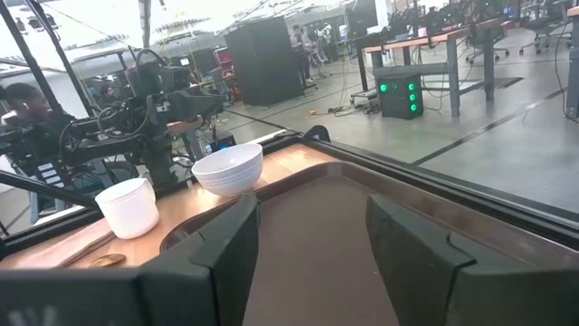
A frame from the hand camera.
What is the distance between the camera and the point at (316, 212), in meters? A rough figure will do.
Roughly 0.46m.
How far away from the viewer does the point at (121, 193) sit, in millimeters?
Roughly 557mm.
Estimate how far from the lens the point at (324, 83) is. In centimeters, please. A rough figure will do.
Roughly 538cm.
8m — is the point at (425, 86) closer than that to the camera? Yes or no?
Yes.
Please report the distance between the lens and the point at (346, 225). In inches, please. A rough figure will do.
Roughly 16in.
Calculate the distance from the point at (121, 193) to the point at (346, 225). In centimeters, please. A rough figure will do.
Roughly 43cm.
